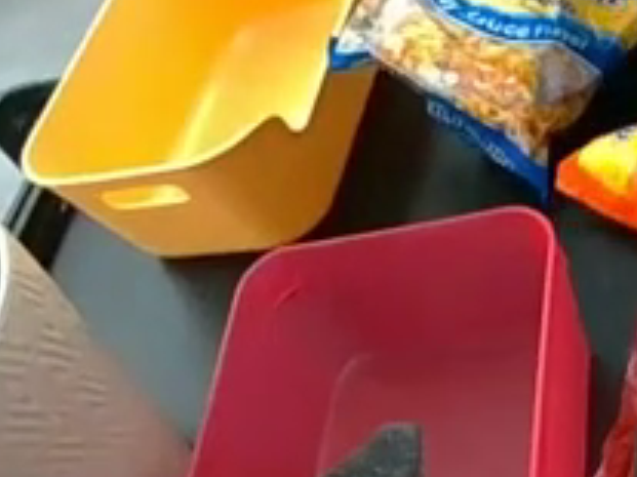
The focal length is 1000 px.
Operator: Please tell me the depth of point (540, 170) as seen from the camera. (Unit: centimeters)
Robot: 41.8 cm
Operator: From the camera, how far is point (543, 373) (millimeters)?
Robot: 296 mm
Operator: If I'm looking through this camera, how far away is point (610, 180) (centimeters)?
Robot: 38.2 cm
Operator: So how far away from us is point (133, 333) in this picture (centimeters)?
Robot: 51.3 cm
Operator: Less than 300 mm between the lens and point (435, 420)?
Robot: No
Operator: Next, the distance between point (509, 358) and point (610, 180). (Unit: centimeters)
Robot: 8.0 cm
